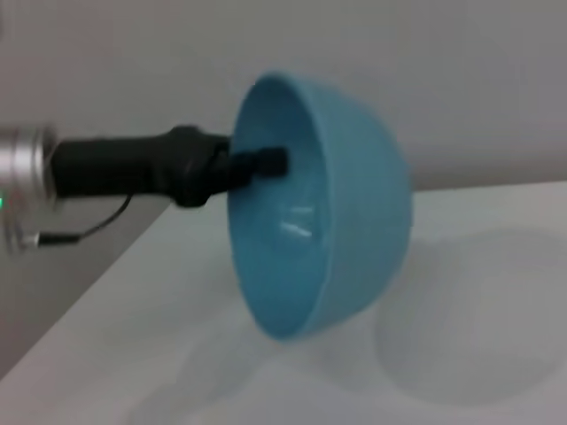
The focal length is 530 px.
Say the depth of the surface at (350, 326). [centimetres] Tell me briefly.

From the lens, the surface at (350, 326) is about 44.5 centimetres away.

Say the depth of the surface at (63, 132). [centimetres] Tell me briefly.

From the lens, the surface at (63, 132) is about 84.4 centimetres away.

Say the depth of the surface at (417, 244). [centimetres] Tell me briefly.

From the lens, the surface at (417, 244) is about 47.6 centimetres away.

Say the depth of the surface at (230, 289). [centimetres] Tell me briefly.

From the lens, the surface at (230, 289) is about 60.0 centimetres away.

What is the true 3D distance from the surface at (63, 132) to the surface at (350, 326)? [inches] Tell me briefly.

The Euclidean distance from the surface at (63, 132) to the surface at (350, 326) measures 24.0 inches.

